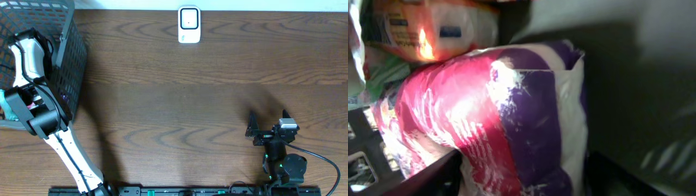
How much left-right adjustment before the fingers are lined up with the red-and-purple snack bag at x=511, y=119? Answer in a sentence. -> In the left-right direction, the red-and-purple snack bag at x=511, y=119 is displaced from the claw by 0.3 centimeters to the left.
Looking at the wrist camera feed, what's the up/down separation between the red-and-purple snack bag at x=511, y=119 and the gripper's pointing line? Answer in a sentence. -> According to the wrist camera, the red-and-purple snack bag at x=511, y=119 sits relative to the claw's center line at 3.9 centimeters up.
